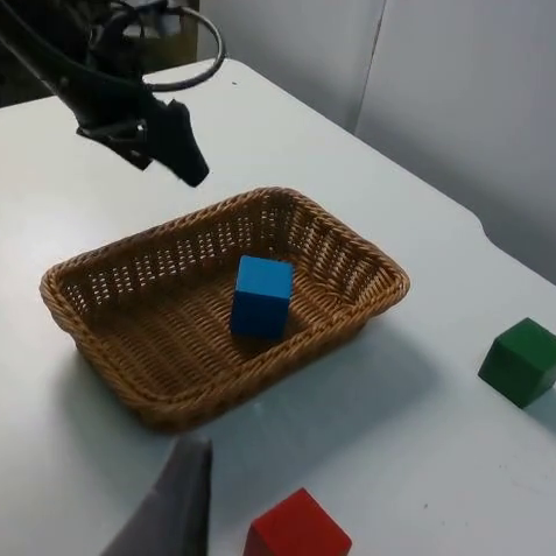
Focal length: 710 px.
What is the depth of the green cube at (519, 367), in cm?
62.8
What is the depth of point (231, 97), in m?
1.029
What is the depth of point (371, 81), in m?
0.988
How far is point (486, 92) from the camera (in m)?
0.844
